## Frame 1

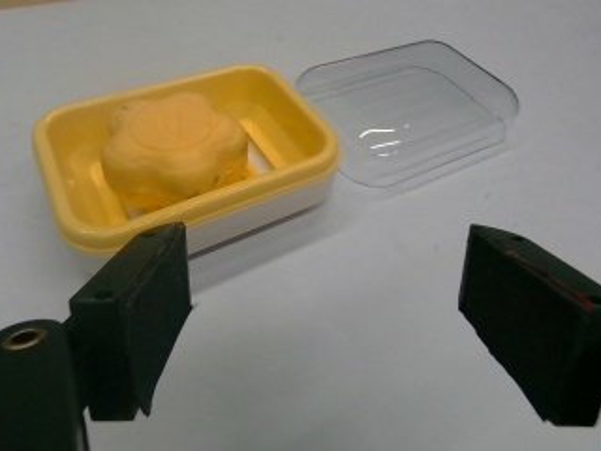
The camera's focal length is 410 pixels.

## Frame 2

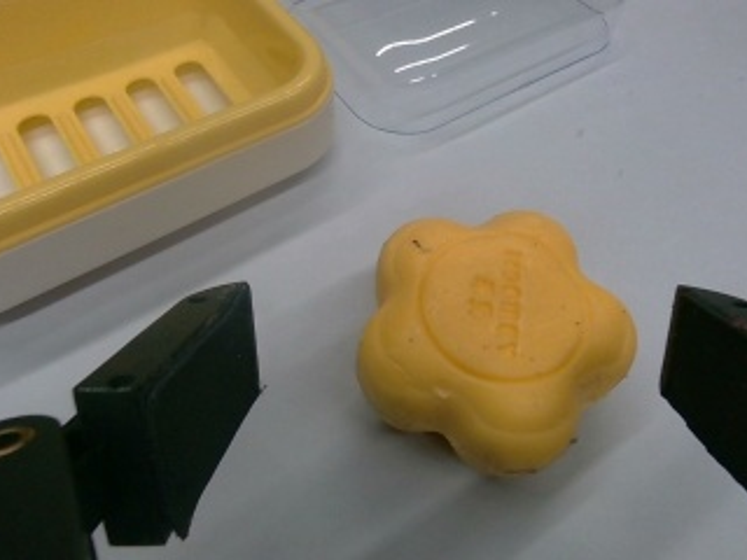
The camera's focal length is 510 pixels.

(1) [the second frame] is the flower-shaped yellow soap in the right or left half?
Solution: right
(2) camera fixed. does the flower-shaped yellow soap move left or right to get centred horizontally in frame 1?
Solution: right
